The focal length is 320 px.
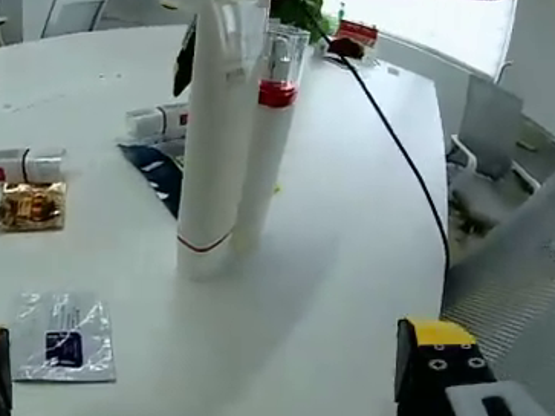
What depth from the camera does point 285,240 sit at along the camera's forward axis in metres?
0.28

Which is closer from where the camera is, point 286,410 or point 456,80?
point 286,410

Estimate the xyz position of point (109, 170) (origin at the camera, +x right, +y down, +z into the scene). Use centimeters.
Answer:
(-16.7, -3.6, 29.1)

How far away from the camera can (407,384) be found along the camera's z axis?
0.08 metres

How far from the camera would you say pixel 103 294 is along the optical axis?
0.19 metres

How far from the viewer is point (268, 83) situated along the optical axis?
186mm

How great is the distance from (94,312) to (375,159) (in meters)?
0.42

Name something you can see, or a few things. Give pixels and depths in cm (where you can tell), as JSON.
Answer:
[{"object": "gold sachet", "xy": [28, 207], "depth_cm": 21.6}, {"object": "flat bottle", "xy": [11, 167], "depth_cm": 21.9}, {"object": "small clear sachet", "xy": [64, 337]}, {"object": "red-banded clear-capped bottle", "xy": [265, 141]}, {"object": "tall white tube", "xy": [214, 118], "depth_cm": 14.8}]

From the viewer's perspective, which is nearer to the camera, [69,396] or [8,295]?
[69,396]

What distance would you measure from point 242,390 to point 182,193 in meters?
0.12

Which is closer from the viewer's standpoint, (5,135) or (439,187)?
(5,135)

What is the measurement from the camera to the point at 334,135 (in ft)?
1.65

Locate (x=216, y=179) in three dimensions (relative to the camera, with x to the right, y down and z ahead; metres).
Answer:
(-0.033, -0.015, 0.173)

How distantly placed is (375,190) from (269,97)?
0.25m

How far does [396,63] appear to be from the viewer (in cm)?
206.1

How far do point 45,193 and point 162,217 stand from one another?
0.374ft

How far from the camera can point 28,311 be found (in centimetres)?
15.3

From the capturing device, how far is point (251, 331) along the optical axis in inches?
7.91
